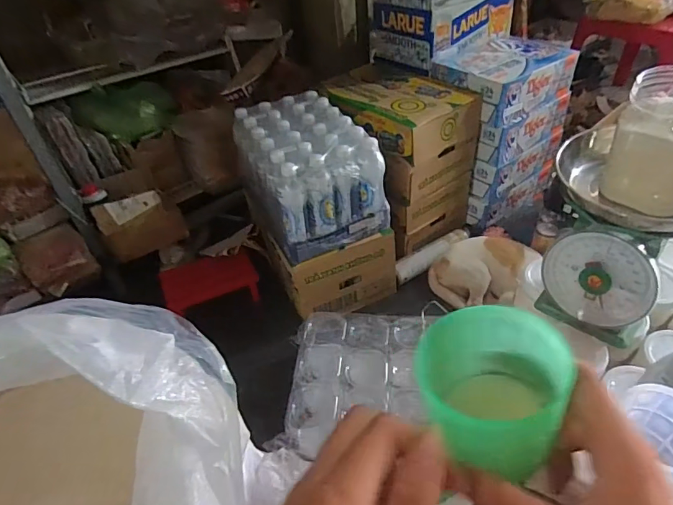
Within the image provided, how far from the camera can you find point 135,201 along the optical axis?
1.283 m

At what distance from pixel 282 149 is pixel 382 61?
644mm

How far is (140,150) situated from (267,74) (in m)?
0.448

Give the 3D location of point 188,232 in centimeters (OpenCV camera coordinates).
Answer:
(-43.8, -5.8, 136.3)

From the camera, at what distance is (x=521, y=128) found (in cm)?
126.0

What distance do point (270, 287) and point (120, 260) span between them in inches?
16.92

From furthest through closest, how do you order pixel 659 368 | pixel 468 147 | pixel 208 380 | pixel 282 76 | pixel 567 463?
pixel 282 76 → pixel 468 147 → pixel 659 368 → pixel 208 380 → pixel 567 463

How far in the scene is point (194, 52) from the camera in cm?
147.9

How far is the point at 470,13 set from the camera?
1286 millimetres

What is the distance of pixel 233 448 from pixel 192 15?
141.4 cm

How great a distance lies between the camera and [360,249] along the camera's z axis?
3.649 ft

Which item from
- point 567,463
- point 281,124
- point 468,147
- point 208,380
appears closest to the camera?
point 567,463

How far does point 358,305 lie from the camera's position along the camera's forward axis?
3.970 feet

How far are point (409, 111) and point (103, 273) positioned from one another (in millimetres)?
949

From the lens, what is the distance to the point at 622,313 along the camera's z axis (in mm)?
563

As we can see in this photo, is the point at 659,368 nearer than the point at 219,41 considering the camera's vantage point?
Yes

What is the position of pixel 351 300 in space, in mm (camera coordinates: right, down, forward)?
(41, 127, 1195)

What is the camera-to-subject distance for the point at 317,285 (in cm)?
111.2

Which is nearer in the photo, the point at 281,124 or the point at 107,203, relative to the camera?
the point at 281,124

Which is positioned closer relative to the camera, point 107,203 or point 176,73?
point 107,203

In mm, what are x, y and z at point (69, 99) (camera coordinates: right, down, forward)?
(-732, -420, 1280)

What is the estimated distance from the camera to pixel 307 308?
1.135m

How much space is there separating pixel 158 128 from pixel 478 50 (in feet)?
3.261
